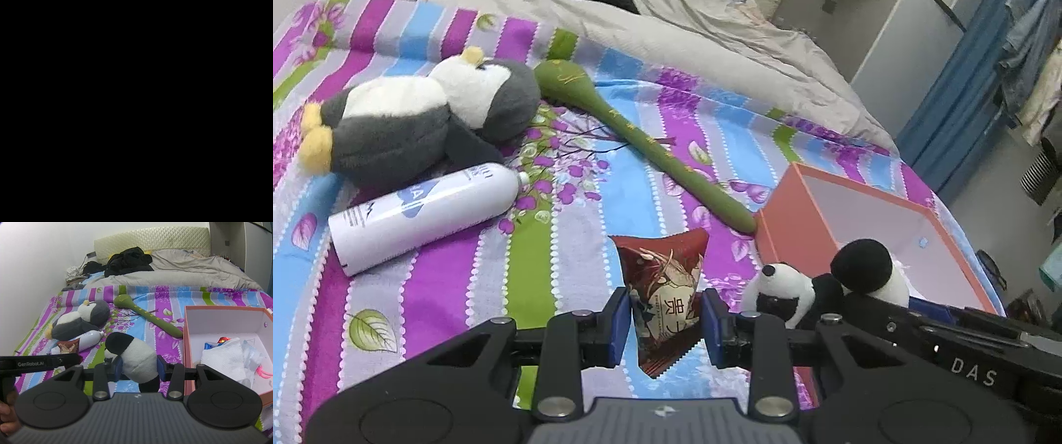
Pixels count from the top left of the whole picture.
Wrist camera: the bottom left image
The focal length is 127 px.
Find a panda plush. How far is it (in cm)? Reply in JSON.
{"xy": [136, 356], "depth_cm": 13.6}
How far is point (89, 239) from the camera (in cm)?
165.2
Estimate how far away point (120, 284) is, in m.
0.75
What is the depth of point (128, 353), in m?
0.14
